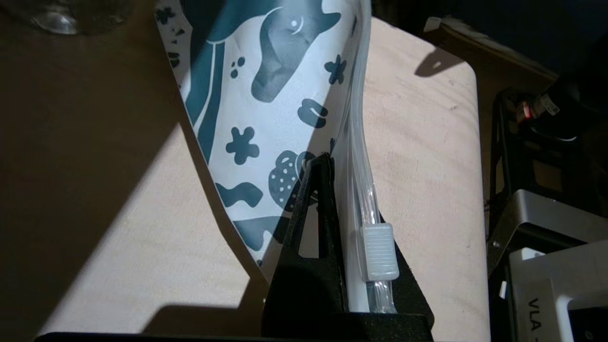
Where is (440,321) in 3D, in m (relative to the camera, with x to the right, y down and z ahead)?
(0.070, 0.074, 0.154)

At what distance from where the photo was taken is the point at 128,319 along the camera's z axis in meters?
0.12

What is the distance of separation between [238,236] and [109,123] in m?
0.09

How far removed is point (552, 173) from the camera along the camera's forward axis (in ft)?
1.49

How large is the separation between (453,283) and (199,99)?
0.17m

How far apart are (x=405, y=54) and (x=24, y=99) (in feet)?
0.83

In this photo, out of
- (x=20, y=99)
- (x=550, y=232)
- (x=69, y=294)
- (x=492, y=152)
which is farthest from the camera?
(x=492, y=152)

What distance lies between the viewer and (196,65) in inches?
6.15

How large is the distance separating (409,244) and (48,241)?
6.54 inches

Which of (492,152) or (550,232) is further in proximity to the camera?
(492,152)

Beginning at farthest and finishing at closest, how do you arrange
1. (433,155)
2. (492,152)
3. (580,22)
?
1. (580,22)
2. (492,152)
3. (433,155)

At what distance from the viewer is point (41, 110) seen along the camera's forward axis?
0.483ft

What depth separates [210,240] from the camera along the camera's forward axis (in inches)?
5.49

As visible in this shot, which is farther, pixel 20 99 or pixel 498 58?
pixel 498 58

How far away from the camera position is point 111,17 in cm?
18.3

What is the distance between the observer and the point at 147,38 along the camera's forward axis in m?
0.19

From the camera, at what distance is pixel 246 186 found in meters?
0.14

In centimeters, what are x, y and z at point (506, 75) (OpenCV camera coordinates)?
(77.2, -37.3, 114.2)

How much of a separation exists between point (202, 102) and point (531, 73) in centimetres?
130.2

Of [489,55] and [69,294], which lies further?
[489,55]

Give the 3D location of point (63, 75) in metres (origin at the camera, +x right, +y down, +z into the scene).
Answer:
(-0.124, -0.052, 0.160)

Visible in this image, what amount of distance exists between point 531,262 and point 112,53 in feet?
1.48

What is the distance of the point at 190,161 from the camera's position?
6.12 inches
